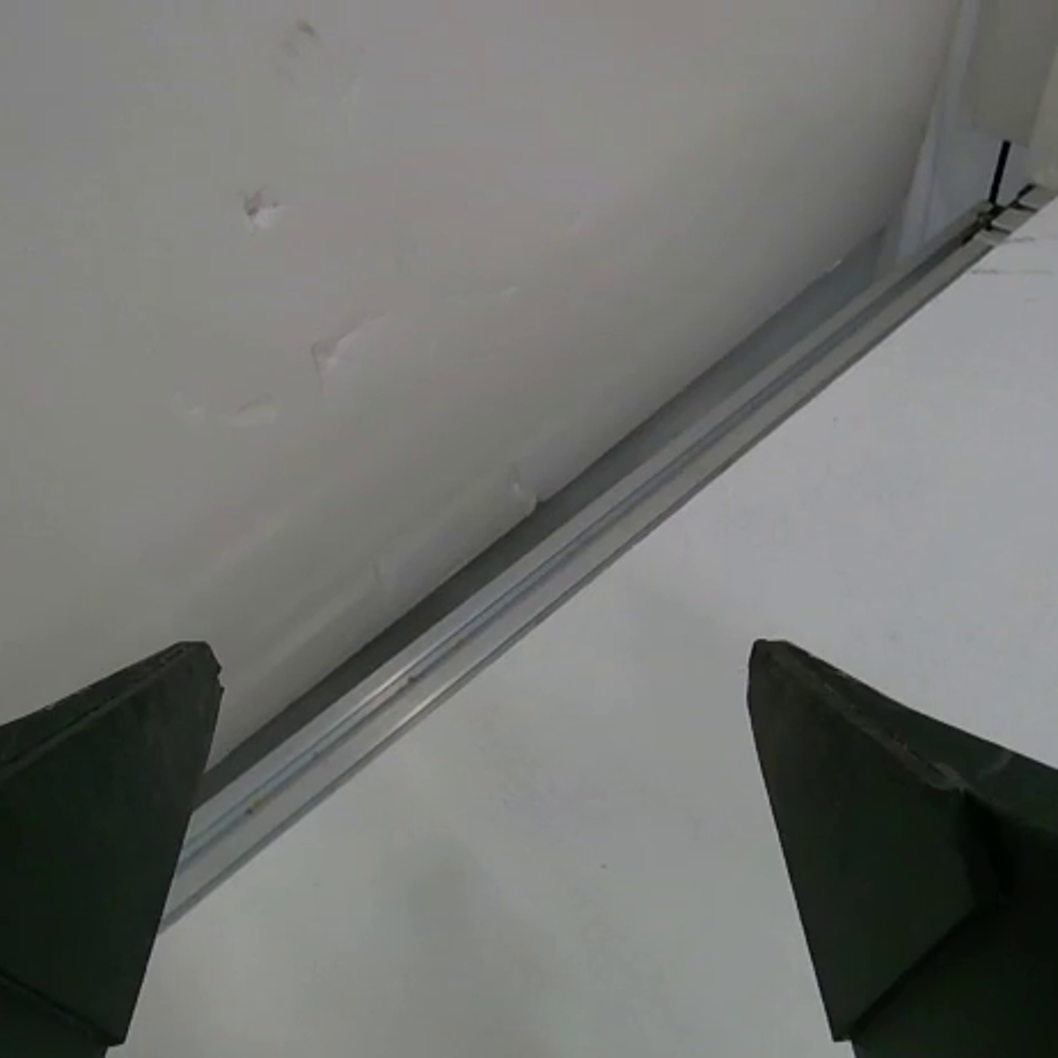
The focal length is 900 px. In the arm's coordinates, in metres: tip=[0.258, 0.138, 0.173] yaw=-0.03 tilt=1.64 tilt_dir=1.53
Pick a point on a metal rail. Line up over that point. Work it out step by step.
Metal rail: pixel (527, 573)
Where the gripper would land: (559, 984)
Error right in the picture ≈ -0.008 m
Error up in the picture ≈ 0.179 m
Picture right, in the arm's axes = (cos(yaw), sin(yaw)) = (cos(-0.03), sin(-0.03)) = (1.000, -0.030)
Picture up, in the arm's axes = (-sin(yaw), cos(yaw)) = (0.030, 1.000)
Move = error right × picture right + error up × picture up = -0.008 × (1.000, -0.030) + 0.179 × (0.030, 1.000) = (-0.003, 0.179) m
Goal = tip + move = (0.258, 0.138) + (-0.003, 0.179) = (0.255, 0.317) m
Distance to move = √((-0.003)² + 0.179²) = 0.179 m
Lined up before moving (within 0.02 m)? 0.179 ≥ 0.02, so no
